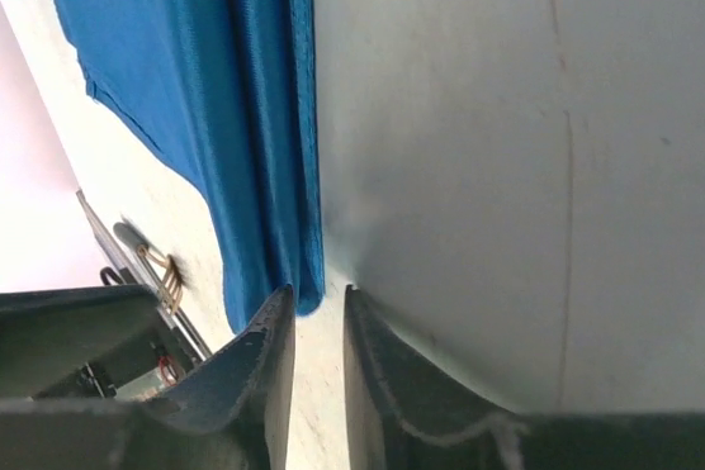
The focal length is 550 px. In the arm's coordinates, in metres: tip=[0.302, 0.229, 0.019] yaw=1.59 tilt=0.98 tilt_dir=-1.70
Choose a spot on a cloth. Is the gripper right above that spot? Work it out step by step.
Cloth: at (183, 3)
Spot straight below the gripper: (343, 283)
Error right in the picture ~ -0.030 m
Error up in the picture ~ 0.074 m
Picture right, in the arm's axes = (cos(yaw), sin(yaw)) = (cos(1.59), sin(1.59)) = (-0.019, 1.000)
Picture up, in the arm's axes = (-sin(yaw), cos(yaw)) = (-1.000, -0.019)
Move = error right * picture right + error up * picture up = -0.030 * (-0.019, 1.000) + 0.074 * (-1.000, -0.019) = (-0.073, -0.031) m
Target = tip + move = (0.302, 0.229) + (-0.073, -0.031) = (0.229, 0.198) m
Distance to move = sqrt((-0.073)**2 + (-0.031)**2) = 0.079 m
Lined up (within 0.02 m)? 0.079 >= 0.02, so no
